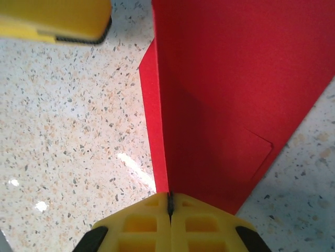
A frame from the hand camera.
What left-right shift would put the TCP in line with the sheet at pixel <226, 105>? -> Right by 2.7 centimetres.
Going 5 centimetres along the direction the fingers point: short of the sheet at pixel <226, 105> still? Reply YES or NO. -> NO.
